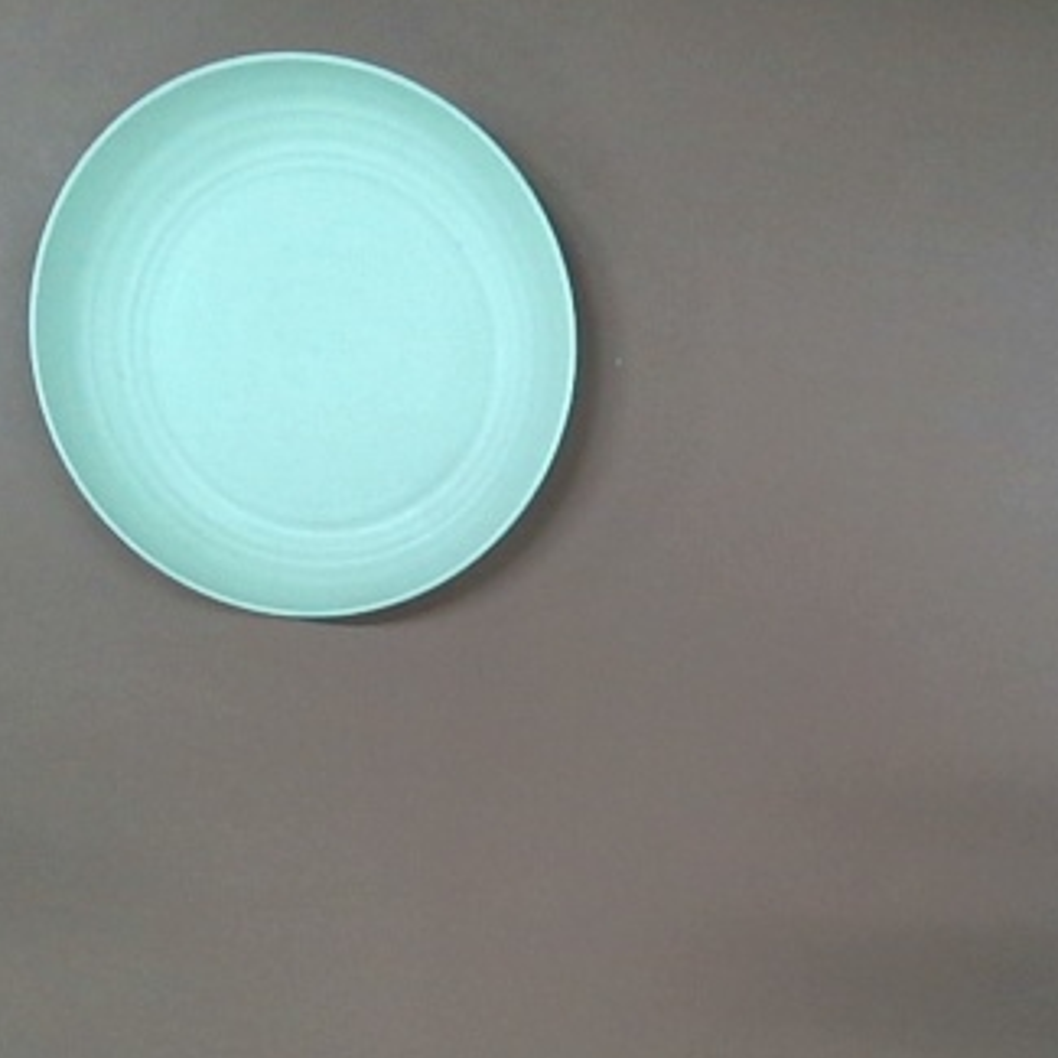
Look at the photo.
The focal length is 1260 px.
How wide must the gripper open to fit around the mint green plate?
A: 224 millimeters B: 456 millimeters
Answer: A
How much distance separates the camera from the mint green plate?
A: 254 millimeters B: 122 millimeters C: 59 millimeters D: 528 millimeters
Answer: D
